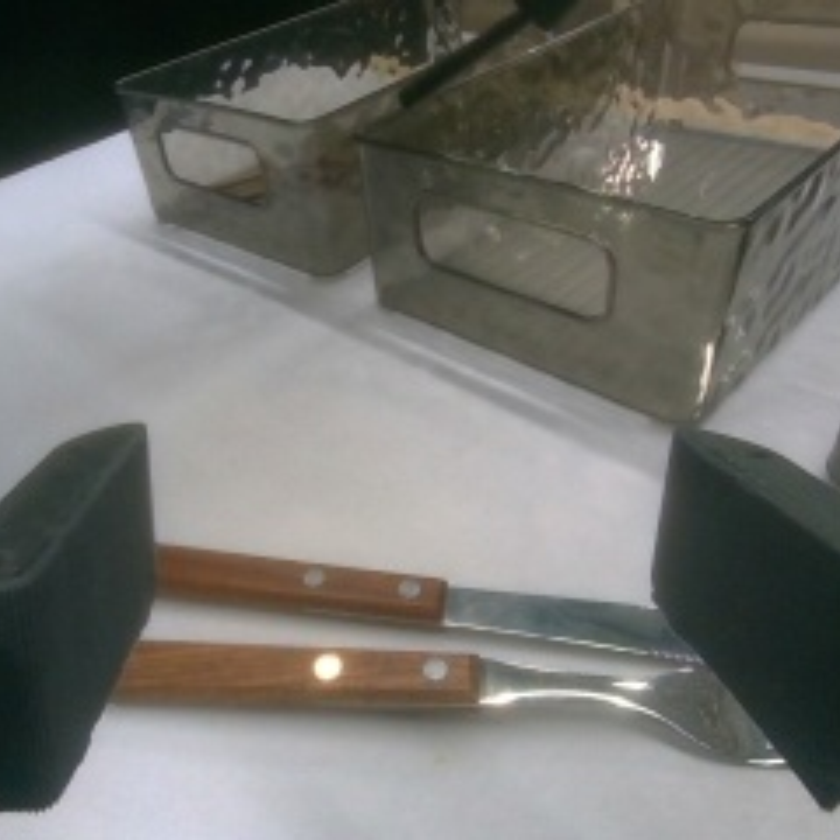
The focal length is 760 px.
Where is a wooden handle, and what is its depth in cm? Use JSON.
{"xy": [180, 673], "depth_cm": 19.6}
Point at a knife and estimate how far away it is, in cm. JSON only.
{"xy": [197, 572], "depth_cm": 22.3}
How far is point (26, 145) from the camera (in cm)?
114.1
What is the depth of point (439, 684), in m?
0.182
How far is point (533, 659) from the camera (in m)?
0.200
